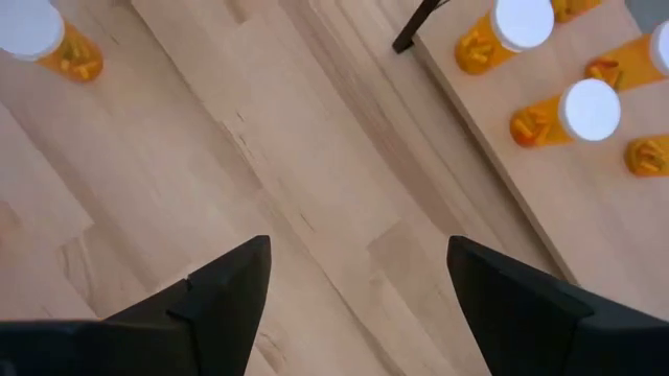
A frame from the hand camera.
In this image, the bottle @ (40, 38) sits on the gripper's left.
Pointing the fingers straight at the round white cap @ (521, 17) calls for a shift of twelve centimetres right and nine centimetres up.
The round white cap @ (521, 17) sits twenty-four centimetres from the camera.
